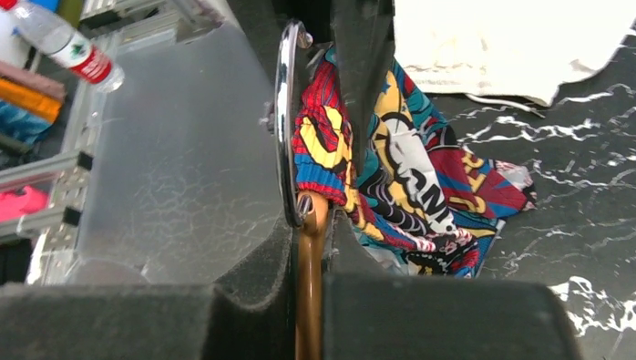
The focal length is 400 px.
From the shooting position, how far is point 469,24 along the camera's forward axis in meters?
0.533

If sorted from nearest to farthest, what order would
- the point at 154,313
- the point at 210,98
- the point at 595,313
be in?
1. the point at 154,313
2. the point at 595,313
3. the point at 210,98

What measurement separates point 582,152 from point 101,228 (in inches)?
28.38

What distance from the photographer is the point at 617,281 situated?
39.5 centimetres

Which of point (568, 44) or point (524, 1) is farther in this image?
point (524, 1)

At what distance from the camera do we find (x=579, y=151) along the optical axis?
0.457 meters

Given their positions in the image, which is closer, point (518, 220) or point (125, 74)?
point (518, 220)

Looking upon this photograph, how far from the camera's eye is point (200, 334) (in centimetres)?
3.4

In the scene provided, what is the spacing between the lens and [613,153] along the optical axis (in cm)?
44.3

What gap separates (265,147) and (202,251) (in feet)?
0.592

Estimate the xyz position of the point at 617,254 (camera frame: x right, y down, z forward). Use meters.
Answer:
(0.320, 0.080, 0.404)

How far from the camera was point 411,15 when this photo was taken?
1.882 feet

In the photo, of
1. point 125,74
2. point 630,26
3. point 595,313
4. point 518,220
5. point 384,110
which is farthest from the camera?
point 125,74

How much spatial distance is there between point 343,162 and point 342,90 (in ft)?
0.110

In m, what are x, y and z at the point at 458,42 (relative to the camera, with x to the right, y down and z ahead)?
(0.196, -0.192, 0.535)

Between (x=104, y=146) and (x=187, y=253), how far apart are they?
1.030 ft

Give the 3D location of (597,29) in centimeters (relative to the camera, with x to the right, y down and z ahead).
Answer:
(35.8, -19.3, 47.9)

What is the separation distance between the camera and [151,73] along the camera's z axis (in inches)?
31.27

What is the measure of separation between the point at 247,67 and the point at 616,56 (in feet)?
1.839

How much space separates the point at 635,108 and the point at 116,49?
94.2 centimetres

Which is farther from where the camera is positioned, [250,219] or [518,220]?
[250,219]

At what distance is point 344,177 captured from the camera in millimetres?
153

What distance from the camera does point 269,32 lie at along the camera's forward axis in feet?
0.528
